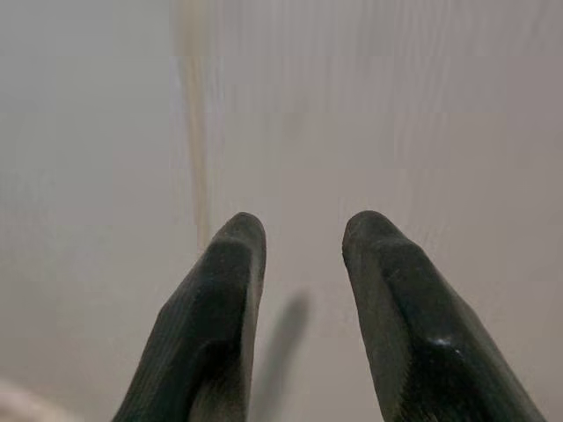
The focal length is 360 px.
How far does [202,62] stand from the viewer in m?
0.128

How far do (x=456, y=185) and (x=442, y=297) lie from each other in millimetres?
71

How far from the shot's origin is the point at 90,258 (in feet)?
0.756

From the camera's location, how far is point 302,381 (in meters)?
0.206

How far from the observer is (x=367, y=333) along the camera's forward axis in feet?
0.278

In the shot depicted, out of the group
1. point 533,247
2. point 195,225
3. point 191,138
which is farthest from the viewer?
point 195,225

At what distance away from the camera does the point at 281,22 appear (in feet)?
0.367

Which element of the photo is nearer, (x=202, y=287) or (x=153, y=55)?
(x=202, y=287)

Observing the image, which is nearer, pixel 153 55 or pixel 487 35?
pixel 487 35

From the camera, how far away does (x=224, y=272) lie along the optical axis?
0.067 m

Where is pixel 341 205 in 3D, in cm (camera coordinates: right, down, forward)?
(2.4, -0.1, 14.0)

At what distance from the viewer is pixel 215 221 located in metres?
0.168

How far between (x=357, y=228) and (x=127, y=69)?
109 mm

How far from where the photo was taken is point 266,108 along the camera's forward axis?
12.9 cm

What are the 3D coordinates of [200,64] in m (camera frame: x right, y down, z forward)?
(-0.029, -0.052, 0.129)

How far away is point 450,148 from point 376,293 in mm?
66

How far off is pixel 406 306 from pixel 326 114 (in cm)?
7.9

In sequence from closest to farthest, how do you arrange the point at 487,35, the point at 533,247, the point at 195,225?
the point at 487,35 → the point at 533,247 → the point at 195,225

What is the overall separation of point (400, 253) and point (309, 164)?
0.069 metres

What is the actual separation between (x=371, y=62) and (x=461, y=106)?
3.1 cm

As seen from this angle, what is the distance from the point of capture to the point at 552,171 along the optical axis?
4.29 inches

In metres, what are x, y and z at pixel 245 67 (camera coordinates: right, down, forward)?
(-0.012, -0.049, 0.124)

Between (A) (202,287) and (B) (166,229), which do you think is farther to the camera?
(B) (166,229)
